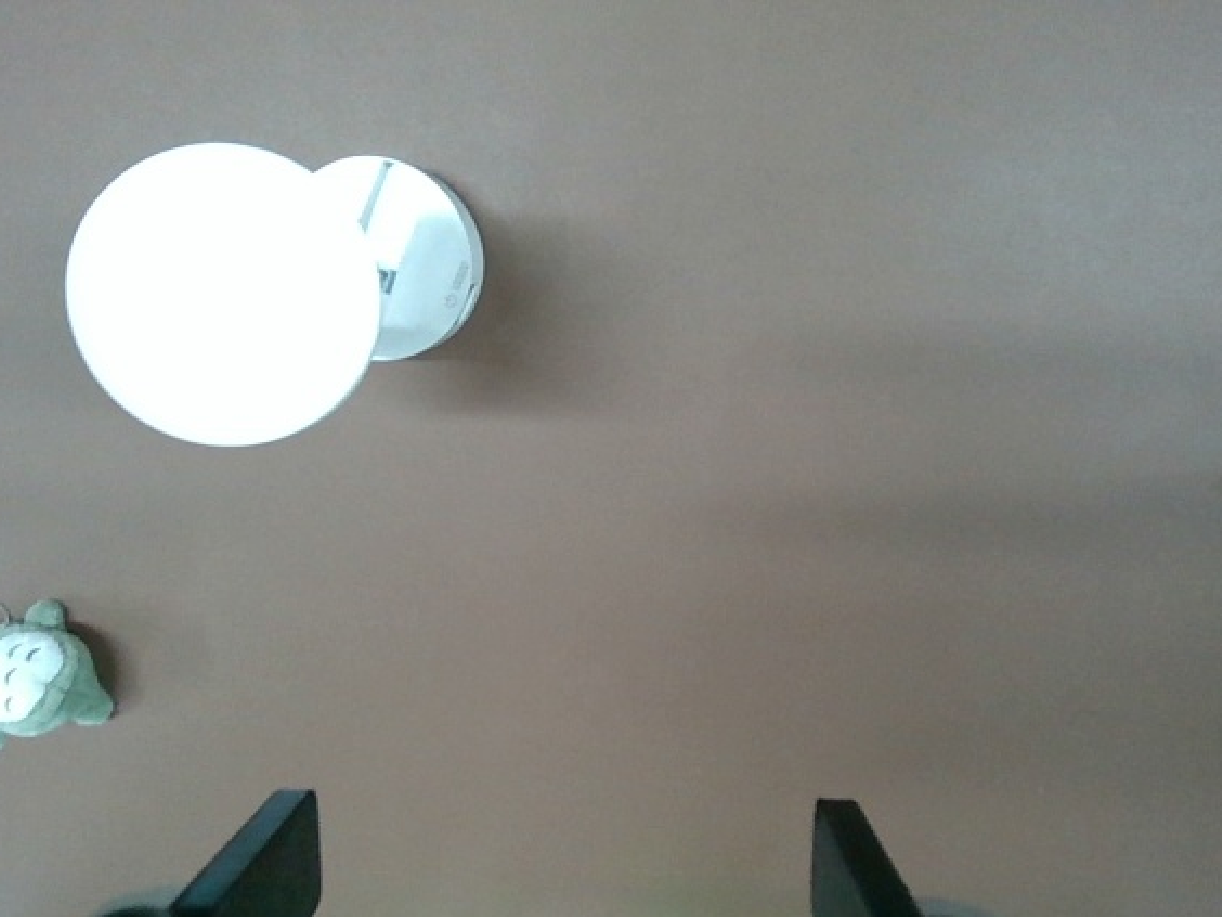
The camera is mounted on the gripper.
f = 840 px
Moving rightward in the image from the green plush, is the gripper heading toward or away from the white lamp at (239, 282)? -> Toward
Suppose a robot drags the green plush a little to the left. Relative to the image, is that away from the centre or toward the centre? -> Away from the centre
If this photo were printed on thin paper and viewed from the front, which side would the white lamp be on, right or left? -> Left
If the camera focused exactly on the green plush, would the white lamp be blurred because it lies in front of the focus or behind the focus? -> In front of the focus
